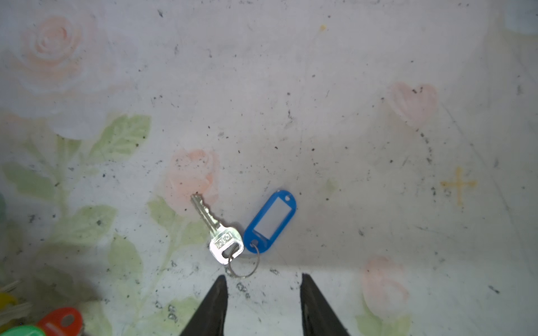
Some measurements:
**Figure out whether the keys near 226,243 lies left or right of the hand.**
Left, no doubt.

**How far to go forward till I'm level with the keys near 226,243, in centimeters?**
4.4 cm along the approach axis.

